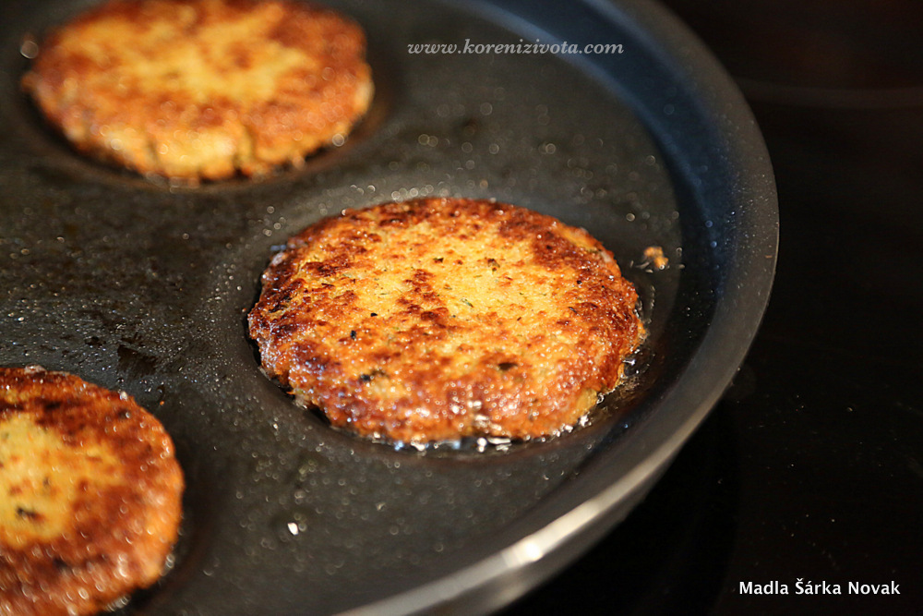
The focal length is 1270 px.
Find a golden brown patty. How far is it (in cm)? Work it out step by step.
Pixel: (446, 320)
Opposite edges: (252, 315), (642, 329)
Size in the image = sqrt((642 - 252)^2 + (329 - 315)^2) = 390 px
Physical size ≈ 8.3 cm
Distance = focal length * physical size / size in the image = 1270 * 8.3 / 390 = 27.0 cm
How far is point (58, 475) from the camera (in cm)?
24.0
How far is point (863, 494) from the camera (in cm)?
26.8
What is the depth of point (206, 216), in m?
0.30
